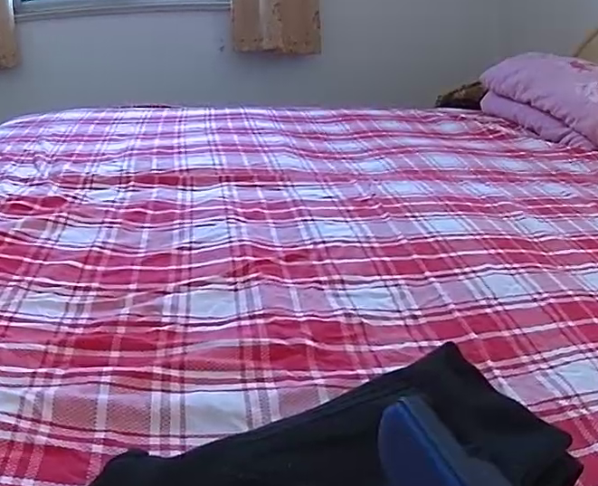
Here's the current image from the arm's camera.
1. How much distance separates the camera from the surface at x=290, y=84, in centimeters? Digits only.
233.3
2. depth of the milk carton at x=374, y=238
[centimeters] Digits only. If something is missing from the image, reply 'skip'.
skip
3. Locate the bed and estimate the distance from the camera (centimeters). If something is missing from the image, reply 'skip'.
x=256, y=213, 76.2cm
